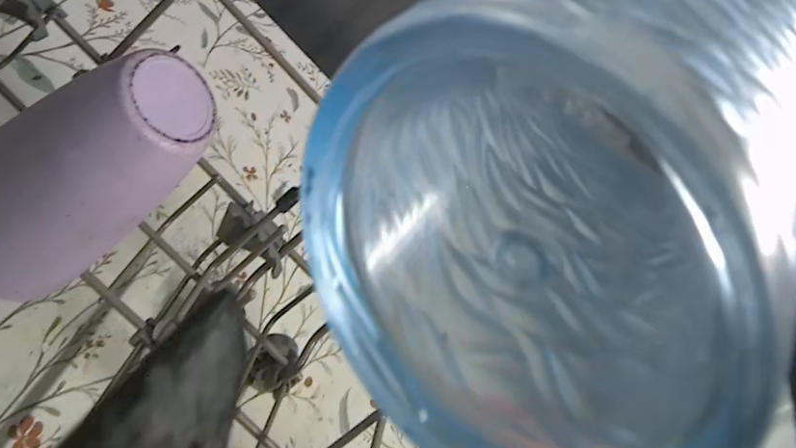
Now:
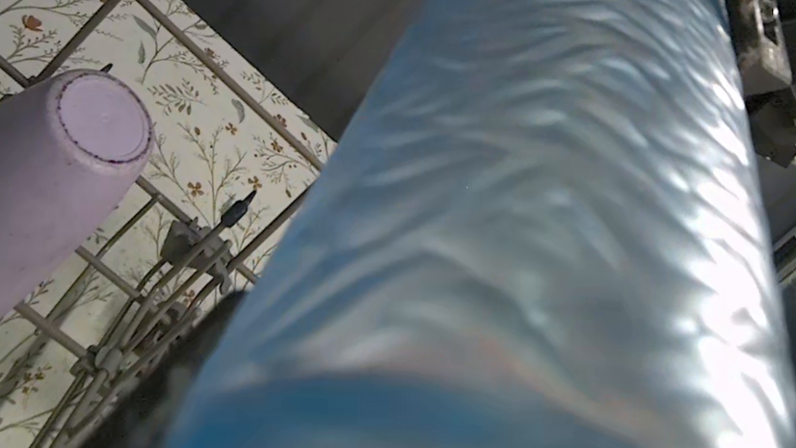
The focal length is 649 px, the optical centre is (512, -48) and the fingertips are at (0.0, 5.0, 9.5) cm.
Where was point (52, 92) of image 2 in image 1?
[125, 70]
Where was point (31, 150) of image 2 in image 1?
[104, 125]
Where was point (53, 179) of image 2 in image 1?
[123, 154]
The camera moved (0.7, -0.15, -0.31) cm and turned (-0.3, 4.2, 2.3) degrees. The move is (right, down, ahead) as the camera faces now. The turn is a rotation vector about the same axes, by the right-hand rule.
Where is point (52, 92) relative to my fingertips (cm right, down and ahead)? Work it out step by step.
In image 1: (125, 70)
Lens distortion: small
With the camera's turn undone = (125, 70) rotated by (0.3, -4.2, -2.3) degrees = (63, 89)
Parallax in x = 63 - 52 = 11 px
Pixels from centre = 63 - 512 = -449 px
Depth = (focal length × move right - pixels from centre × move ahead) / parallax = (649 × 0.7 - (-449) × (-0.31)) / 11 = (454.3 - 139.19) / 11 = 315.11 / 11 = 28.6 cm
Right of the camera ≈ -20.3 cm
Down from the camera ≈ 5.8 cm
From the fingertips = (right, down, depth) - fingertips = (-20.3, 5.8, 28.6) - (0.0, 5.0, 9.5) = (-20.3, 0.8, 19.1) cm
Between the fingers? no
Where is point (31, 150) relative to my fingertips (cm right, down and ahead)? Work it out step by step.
In image 1: (104, 125)
Lens distortion: small
With the camera's turn undone = (104, 125) rotated by (0.3, -4.2, -2.3) degrees = (43, 148)
Parallax in x = 43 - 31 = 12 px
Pixels from centre = 43 - 512 = -469 px
Depth = (focal length × move right - pixels from centre × move ahead) / parallax = (649 × 0.7 - (-469) × (-0.31)) / 12 = (454.3 - 145.39) / 12 = 308.91 / 12 = 25.7 cm
Right of the camera ≈ -19.1 cm
Down from the camera ≈ 7.4 cm
From the fingertips = (right, down, depth) - fingertips = (-19.1, 7.4, 25.7) - (0.0, 5.0, 9.5) = (-19.1, 2.4, 16.2) cm
Between the fingers? no
